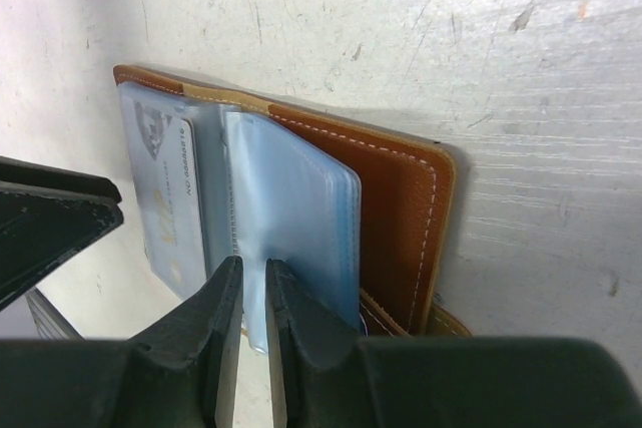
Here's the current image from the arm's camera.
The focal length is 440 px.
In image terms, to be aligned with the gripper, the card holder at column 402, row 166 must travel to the left.
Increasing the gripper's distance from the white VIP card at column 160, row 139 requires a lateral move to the right.
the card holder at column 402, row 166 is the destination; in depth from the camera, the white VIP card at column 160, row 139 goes closer
